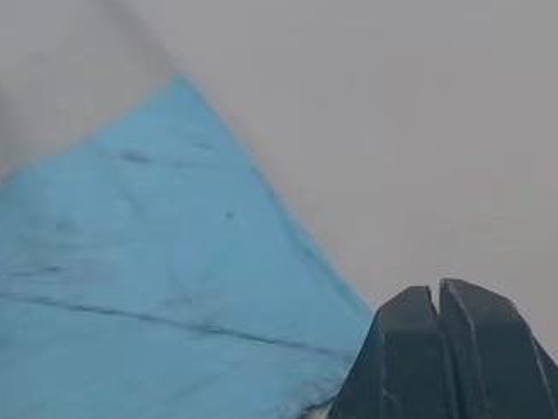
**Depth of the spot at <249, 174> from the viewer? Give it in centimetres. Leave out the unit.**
12.8

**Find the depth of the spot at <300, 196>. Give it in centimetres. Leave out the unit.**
12.2

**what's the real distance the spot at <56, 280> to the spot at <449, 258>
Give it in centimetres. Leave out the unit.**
6.7

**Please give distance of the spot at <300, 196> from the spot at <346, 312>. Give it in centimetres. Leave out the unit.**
2.6

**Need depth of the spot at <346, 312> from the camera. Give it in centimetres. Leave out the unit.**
10.4

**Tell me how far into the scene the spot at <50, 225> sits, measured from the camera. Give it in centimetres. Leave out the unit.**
12.7

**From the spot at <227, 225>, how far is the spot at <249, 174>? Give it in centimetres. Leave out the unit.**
1.2

